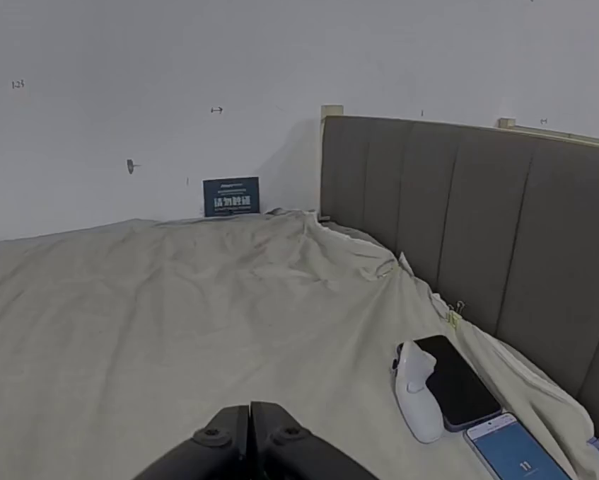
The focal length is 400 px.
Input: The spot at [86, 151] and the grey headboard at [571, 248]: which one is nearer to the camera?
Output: grey headboard at [571, 248]
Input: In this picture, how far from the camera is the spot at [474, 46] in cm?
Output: 137.4
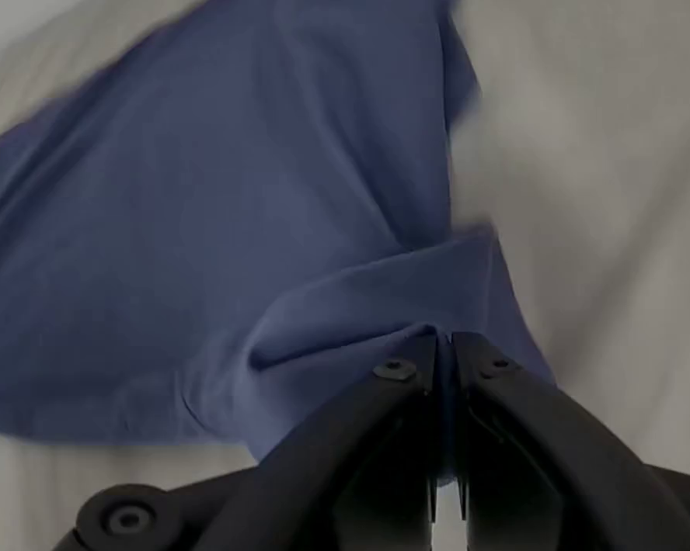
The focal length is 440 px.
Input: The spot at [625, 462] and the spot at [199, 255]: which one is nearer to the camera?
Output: spot at [625, 462]
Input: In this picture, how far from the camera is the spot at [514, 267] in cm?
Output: 18.5
